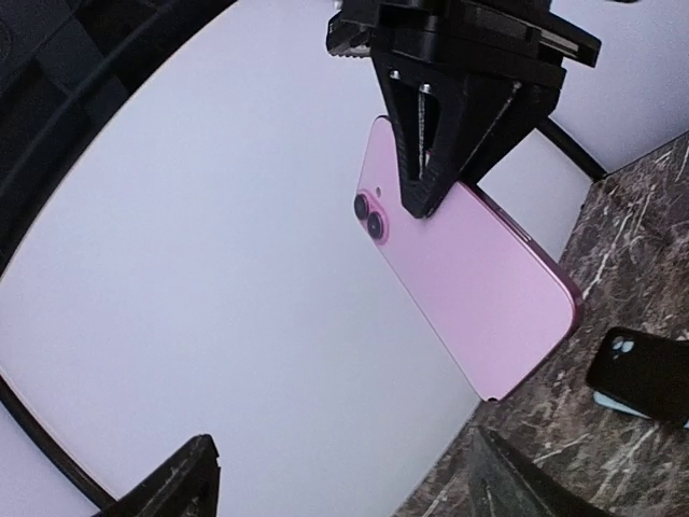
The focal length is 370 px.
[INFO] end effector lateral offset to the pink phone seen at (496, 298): 6.0 cm to the right.
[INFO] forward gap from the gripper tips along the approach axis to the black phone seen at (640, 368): 14.2 cm.
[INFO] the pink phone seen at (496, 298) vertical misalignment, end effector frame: 1.8 cm up.
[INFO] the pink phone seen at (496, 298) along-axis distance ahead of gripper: 5.5 cm.
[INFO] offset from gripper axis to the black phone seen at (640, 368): 30.0 cm to the right, 12.2 cm down.
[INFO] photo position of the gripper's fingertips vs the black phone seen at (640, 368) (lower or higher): Lower.
